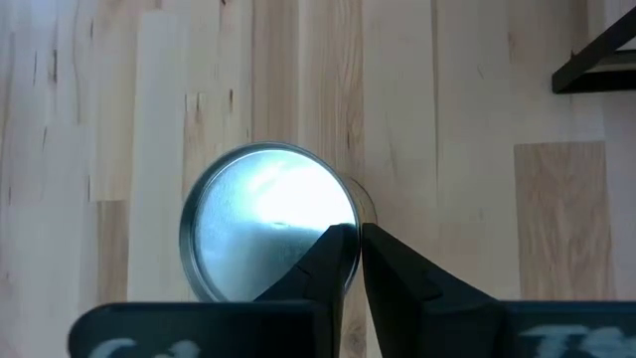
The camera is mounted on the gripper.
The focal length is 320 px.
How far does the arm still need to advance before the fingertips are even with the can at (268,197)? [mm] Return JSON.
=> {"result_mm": 11}
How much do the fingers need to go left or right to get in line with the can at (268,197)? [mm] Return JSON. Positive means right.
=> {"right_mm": -29}
